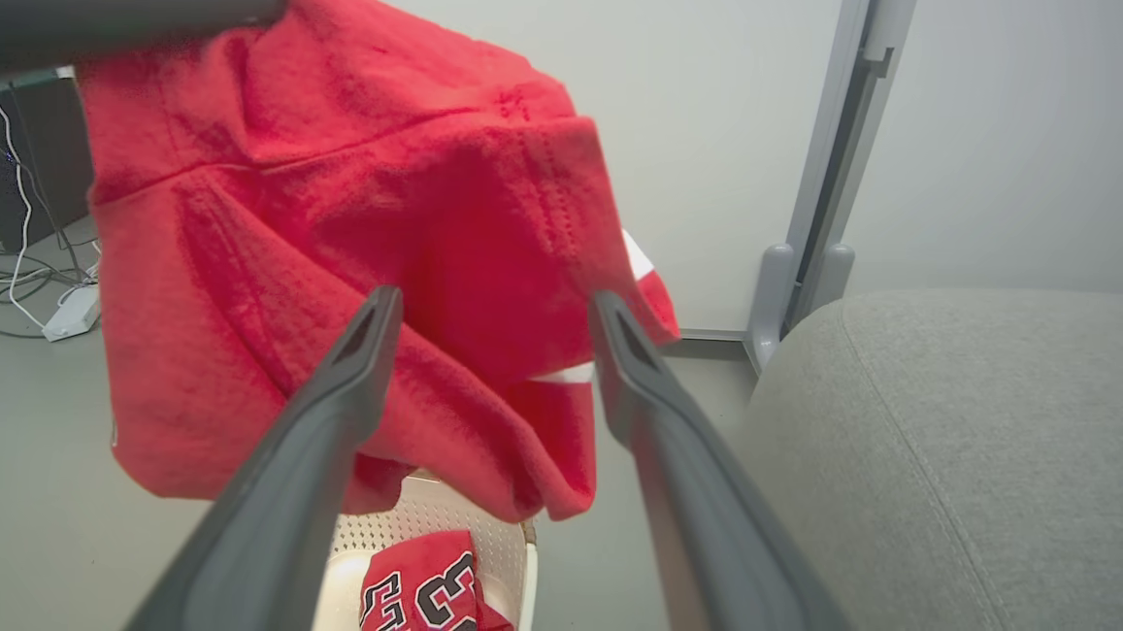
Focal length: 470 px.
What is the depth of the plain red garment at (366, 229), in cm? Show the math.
Actual size ≈ 13.2 cm
Edge pixels: (93, 215), (626, 244)
Size in pixels = √((626 - 93)² + (244 - 215)²) = 534 px
Depth = focal length × actual size / size in pixels = 470 × 13.2 / 534 = 11.6 cm
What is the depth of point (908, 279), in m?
0.668
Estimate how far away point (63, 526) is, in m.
0.644
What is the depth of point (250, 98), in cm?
11.6
